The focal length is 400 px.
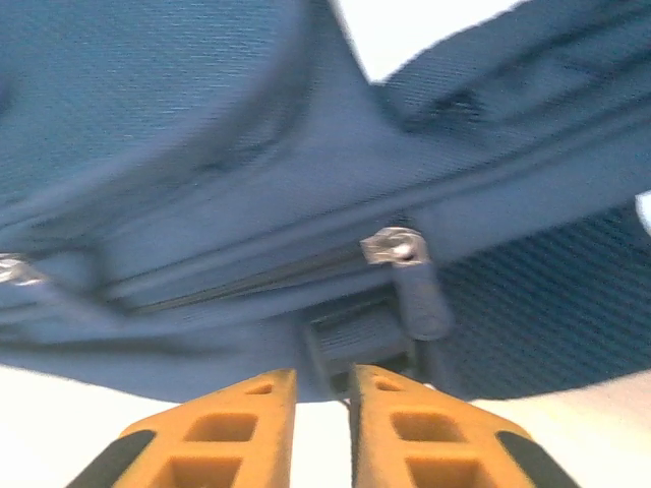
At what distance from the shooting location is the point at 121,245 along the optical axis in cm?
14.2

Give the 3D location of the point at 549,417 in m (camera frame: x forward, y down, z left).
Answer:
(0.151, 0.067, -0.086)

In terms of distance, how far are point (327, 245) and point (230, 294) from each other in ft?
0.127

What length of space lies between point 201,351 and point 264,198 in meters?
0.067

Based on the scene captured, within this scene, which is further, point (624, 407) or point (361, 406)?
point (624, 407)

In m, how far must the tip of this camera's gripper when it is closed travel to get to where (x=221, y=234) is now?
0.065

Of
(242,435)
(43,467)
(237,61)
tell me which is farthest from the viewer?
(43,467)

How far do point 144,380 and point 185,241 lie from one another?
0.063 m

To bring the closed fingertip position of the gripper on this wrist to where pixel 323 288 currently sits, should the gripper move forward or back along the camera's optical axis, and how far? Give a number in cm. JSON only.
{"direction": "forward", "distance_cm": 4.2}

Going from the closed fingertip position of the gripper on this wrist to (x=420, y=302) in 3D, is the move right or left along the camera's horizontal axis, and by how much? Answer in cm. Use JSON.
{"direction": "right", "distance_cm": 3.0}

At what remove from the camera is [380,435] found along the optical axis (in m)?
0.062

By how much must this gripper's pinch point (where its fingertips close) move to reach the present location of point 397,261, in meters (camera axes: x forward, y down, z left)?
(0.033, -0.027, -0.023)

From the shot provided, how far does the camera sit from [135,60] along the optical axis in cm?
12.1

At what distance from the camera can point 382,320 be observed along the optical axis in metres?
0.132

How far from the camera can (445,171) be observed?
0.118 metres

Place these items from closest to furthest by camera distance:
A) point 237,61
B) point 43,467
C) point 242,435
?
point 242,435, point 237,61, point 43,467

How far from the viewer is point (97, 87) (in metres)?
0.124

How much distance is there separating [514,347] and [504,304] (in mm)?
14

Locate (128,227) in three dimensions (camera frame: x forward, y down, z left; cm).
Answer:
(13.9, -0.5, 6.8)

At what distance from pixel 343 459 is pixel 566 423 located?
87 millimetres

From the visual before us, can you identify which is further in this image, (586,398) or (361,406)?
(586,398)

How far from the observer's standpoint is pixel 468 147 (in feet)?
0.381

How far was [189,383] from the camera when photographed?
15.3cm

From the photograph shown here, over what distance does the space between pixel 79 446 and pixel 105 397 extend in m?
0.026

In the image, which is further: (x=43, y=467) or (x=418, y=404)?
(x=43, y=467)

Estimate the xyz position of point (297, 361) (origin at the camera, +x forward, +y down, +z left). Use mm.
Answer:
(145, 43, 9)

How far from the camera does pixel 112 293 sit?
0.146 metres
